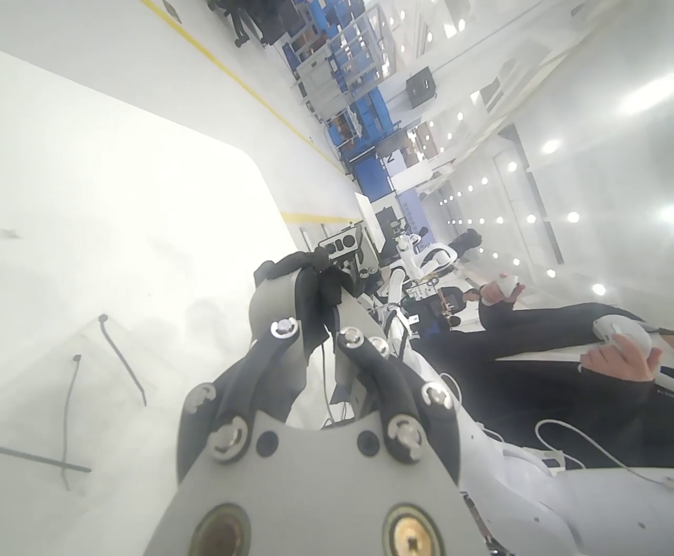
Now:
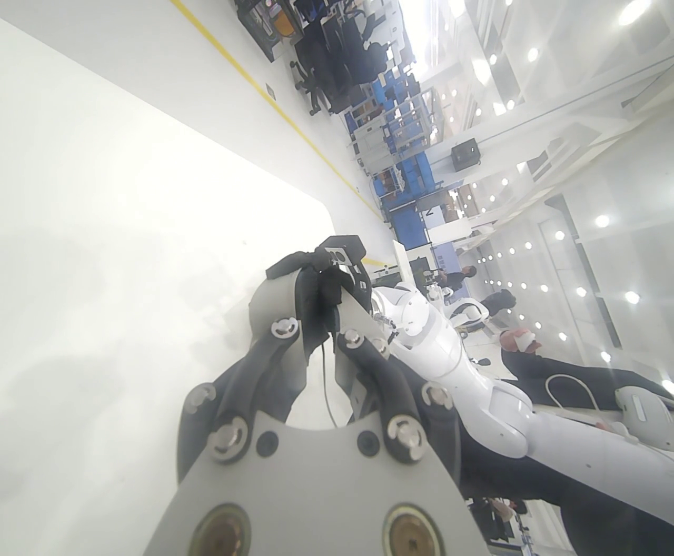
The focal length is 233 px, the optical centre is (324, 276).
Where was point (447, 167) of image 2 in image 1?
[403, 104]
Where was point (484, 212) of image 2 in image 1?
[442, 151]
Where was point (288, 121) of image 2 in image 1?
[206, 54]
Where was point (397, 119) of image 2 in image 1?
[343, 48]
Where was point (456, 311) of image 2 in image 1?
[426, 258]
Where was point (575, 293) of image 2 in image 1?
[526, 221]
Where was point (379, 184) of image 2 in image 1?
[334, 132]
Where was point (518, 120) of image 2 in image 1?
[471, 41]
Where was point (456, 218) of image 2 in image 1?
[416, 161]
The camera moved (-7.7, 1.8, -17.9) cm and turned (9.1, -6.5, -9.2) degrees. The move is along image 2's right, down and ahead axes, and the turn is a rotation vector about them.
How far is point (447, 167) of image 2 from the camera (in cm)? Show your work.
Match in image 1: (403, 104)
Lens distortion: small
With the camera's turn undone = (403, 104) rotated by (-9.1, 6.5, 9.2) degrees = (448, 164)
Parallax in y = 164 − 167 = -3 px, too small to triangulate
Depth by eye ≈ 632.6 cm
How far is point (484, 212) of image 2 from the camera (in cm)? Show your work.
Match in image 1: (442, 151)
Lens distortion: small
With the camera's turn undone = (442, 151) rotated by (-9.1, 6.5, 9.2) degrees = (484, 210)
Parallax in y = 210 − 212 = -2 px, too small to triangulate
Depth by eye ≈ 738.6 cm
